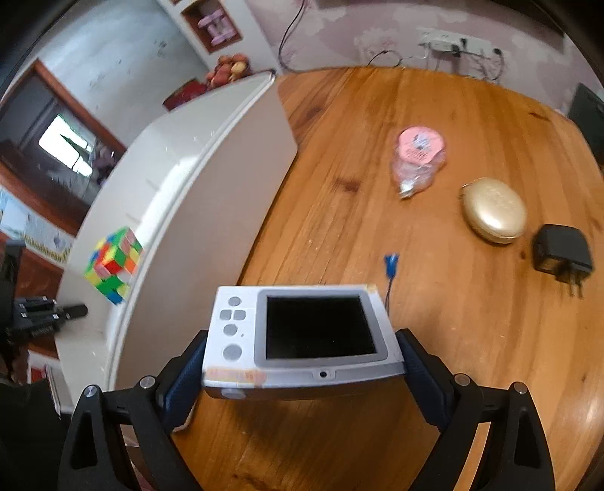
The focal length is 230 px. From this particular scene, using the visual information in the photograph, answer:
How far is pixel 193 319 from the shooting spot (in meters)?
0.139

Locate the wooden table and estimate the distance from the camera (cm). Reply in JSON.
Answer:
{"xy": [377, 227], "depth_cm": 16.3}

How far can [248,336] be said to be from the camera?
96 mm

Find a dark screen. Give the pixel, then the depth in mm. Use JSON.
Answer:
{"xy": [302, 339], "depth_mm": 98}

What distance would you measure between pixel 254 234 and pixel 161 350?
0.113 metres

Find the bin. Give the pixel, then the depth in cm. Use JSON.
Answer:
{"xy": [211, 196], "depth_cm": 13.1}

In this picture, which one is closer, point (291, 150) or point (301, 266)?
point (301, 266)

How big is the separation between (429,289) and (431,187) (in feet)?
0.278

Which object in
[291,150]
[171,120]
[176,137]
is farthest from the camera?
[176,137]

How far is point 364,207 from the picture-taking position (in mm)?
173

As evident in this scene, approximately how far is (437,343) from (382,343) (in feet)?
0.174

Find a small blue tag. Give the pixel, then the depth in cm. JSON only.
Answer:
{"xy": [390, 262], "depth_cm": 14.9}

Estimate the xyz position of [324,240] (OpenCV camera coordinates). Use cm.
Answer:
(1.4, -2.0, 17.3)

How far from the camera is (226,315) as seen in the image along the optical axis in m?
0.103

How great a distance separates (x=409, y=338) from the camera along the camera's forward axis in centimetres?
9.6

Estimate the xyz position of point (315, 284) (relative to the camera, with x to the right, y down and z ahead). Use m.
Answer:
(0.007, 0.012, 0.163)

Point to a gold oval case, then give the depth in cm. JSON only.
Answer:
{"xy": [494, 212], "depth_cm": 12.0}

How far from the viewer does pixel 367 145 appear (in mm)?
199

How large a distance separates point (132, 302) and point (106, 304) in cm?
26.0

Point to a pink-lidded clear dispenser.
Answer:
(418, 150)

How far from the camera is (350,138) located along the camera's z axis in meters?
0.209

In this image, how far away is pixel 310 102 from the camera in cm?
26.6

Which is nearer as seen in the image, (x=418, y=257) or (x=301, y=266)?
(x=418, y=257)
